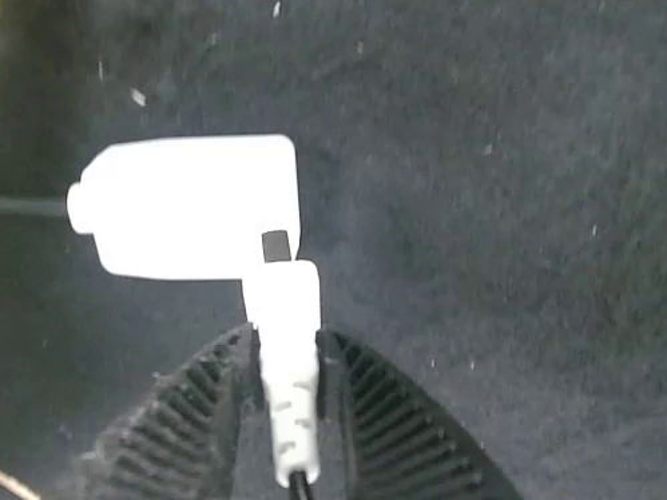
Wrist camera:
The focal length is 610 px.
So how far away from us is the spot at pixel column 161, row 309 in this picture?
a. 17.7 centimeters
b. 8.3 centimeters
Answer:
a
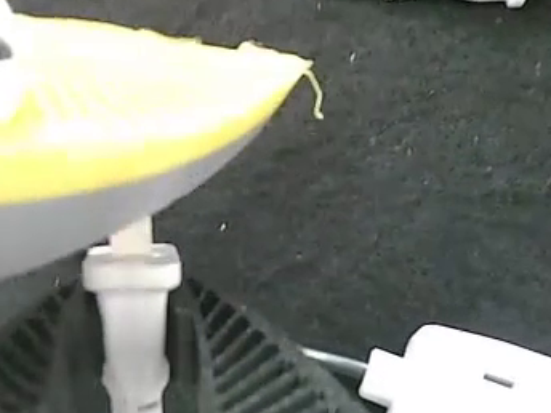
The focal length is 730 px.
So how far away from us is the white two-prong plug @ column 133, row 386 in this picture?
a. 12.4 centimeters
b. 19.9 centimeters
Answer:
a
